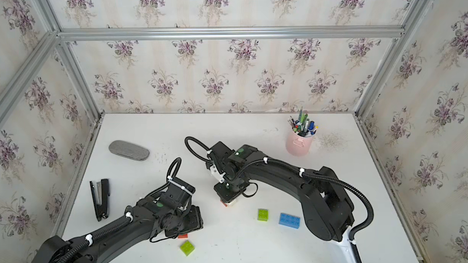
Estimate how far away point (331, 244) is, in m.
0.57
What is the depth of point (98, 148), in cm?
109.3
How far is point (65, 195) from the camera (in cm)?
101.6
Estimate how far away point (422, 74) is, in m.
0.93
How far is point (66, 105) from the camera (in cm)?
103.3
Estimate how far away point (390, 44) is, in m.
1.02
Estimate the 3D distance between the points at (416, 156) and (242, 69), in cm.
69.1
